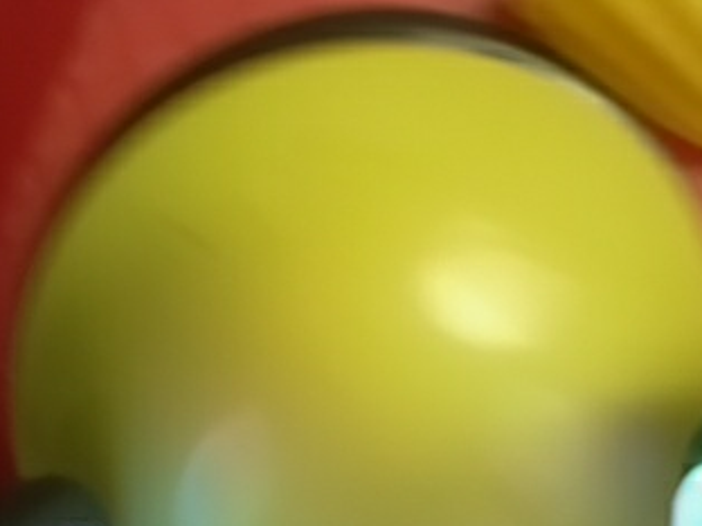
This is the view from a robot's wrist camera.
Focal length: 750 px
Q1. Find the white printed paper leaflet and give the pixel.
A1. not in frame

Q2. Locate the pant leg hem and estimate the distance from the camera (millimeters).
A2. not found

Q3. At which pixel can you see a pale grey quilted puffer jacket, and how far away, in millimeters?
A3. not found

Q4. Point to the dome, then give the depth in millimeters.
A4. 381,360, 60 mm

